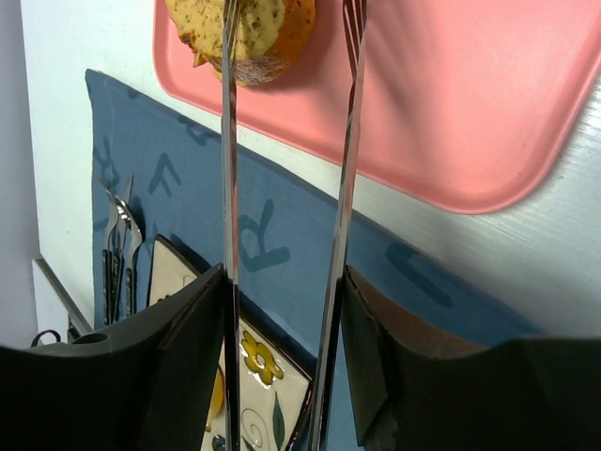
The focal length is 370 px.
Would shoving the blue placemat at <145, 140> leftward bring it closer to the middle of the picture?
no
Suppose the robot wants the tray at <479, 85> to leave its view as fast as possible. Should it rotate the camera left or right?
left
